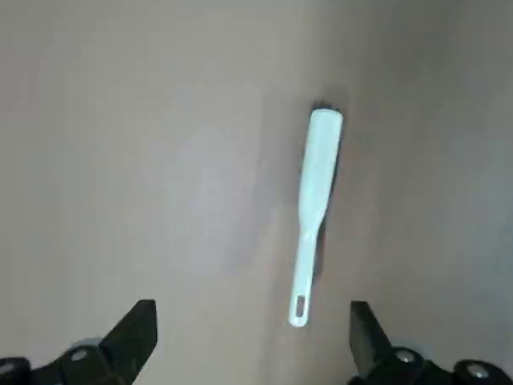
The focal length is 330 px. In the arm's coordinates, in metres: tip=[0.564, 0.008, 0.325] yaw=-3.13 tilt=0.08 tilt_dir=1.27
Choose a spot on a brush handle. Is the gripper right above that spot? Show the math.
Brush handle: pixel (303, 269)
Where the gripper would land: (276, 189)
Offset right in the image ≈ 0.036 m
Offset up in the image ≈ -0.091 m
Image right, in the arm's axes = (cos(yaw), sin(yaw)) = (cos(-3.13), sin(-3.13)) = (-1.000, -0.012)
Image up, in the arm's axes = (-sin(yaw), cos(yaw)) = (0.012, -1.000)
Move = offset right * image right + offset up * image up = 0.036 * (-1.000, -0.012) + (-0.091) * (0.012, -1.000) = (-0.037, 0.091) m
Goal = tip + move = (0.564, 0.008) + (-0.037, 0.091) = (0.527, 0.099) m
Length of the move = sqrt((-0.037)^2 + 0.091^2) = 0.098 m
Lined up (within 0.02 m)? 0.098 >= 0.02, so no
